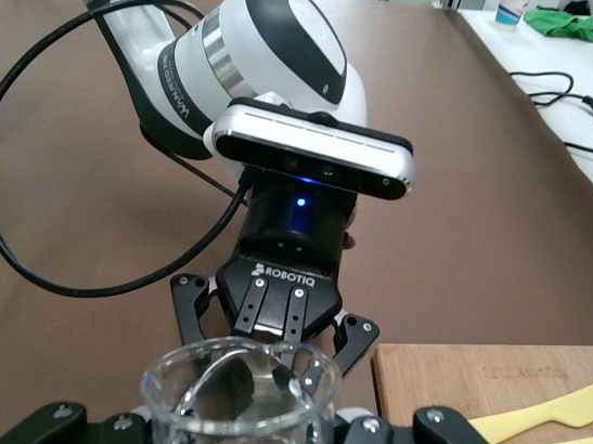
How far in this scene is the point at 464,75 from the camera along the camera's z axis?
0.81 metres

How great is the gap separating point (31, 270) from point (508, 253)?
50.0 cm

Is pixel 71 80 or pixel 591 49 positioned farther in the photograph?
pixel 591 49

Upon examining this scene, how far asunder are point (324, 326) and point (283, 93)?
156mm

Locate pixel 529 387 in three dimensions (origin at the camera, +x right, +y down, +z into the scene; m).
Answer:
(0.184, 0.130, 0.327)

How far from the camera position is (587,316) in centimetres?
40.4

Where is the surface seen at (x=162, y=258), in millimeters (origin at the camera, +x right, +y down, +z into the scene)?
(-139, 38, 430)

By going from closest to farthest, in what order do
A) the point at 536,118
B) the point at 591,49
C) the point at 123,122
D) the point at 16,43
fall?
1. the point at 123,122
2. the point at 536,118
3. the point at 16,43
4. the point at 591,49

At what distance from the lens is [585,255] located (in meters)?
0.47

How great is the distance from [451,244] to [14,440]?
1.464 ft

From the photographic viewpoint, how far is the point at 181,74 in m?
0.30

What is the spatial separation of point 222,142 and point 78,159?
1.385ft

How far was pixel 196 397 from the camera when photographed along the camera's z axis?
13.4 cm

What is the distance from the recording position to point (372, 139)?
0.22 metres

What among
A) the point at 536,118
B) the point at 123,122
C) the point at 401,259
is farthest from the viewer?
the point at 536,118

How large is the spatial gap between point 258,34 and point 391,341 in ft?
0.89

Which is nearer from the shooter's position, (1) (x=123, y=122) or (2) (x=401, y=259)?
(2) (x=401, y=259)

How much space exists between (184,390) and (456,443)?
0.08m

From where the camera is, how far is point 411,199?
0.52 m

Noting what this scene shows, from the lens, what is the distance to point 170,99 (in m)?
0.31

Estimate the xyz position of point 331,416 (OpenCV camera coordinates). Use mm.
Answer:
(10, 54, 115)

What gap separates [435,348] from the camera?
1.151 ft
